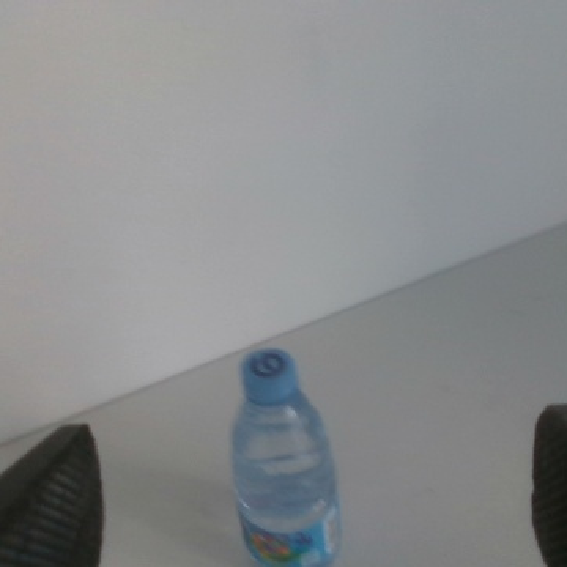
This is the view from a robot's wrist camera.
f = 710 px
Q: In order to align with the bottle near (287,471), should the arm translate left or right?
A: left
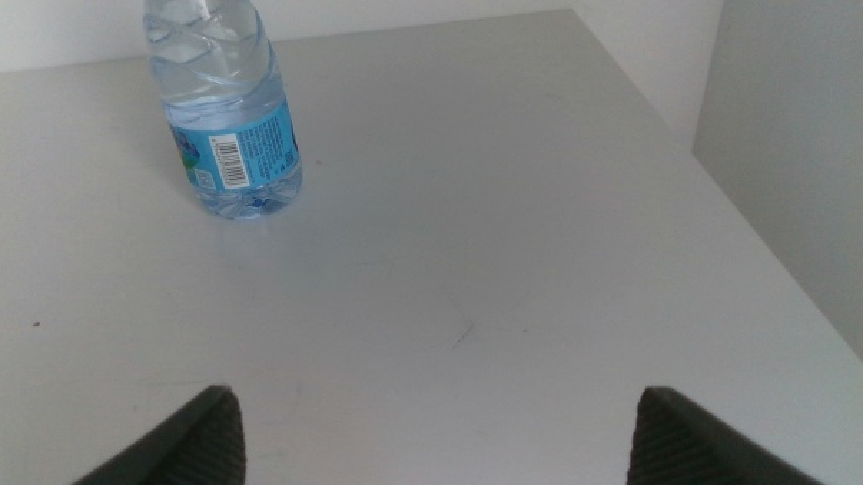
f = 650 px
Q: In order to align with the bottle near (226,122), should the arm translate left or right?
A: left
